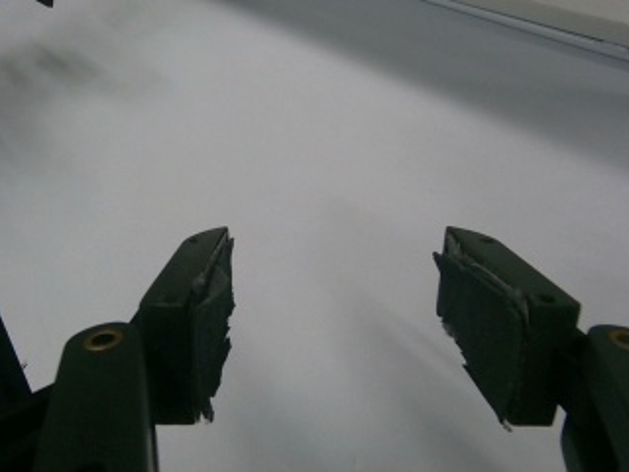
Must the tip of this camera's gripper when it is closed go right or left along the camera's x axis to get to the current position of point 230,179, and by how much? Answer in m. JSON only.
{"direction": "left", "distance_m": 0.047}

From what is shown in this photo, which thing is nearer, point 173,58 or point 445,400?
point 445,400

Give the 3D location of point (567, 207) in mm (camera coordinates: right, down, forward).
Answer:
(91, -10, 156)

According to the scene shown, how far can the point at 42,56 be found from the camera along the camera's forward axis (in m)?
0.331

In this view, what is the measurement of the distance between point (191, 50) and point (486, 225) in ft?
0.706

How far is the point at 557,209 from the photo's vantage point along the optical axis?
0.516ft

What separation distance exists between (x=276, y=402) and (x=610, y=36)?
0.192 m

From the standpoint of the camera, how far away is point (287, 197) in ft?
0.646

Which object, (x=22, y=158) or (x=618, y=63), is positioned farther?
(x=22, y=158)

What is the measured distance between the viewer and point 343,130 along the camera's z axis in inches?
8.04

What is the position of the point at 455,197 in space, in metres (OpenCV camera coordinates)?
(0.056, -0.015, 0.172)

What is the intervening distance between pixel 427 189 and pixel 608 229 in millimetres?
63

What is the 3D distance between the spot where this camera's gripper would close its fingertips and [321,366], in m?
0.062

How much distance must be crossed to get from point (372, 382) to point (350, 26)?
0.187m

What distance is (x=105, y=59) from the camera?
30.0 cm

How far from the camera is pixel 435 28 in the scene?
0.215m

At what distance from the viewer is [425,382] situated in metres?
0.145

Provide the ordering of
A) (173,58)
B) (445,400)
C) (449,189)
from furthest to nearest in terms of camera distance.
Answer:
(173,58) > (449,189) > (445,400)

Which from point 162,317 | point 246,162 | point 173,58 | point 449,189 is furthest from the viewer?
point 173,58

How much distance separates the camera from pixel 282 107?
22.4 centimetres

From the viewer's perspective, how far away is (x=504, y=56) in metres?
0.194

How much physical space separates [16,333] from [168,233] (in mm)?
95

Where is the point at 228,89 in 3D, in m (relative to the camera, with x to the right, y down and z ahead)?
(-0.049, -0.084, 0.244)

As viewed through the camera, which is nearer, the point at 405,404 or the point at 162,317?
the point at 162,317

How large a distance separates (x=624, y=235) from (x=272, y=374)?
132 mm

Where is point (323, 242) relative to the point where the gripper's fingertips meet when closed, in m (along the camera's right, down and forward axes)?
(-0.001, -0.004, 0.068)

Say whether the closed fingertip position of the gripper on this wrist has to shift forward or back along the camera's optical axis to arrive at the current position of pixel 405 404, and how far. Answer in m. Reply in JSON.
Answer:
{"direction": "forward", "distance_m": 0.031}
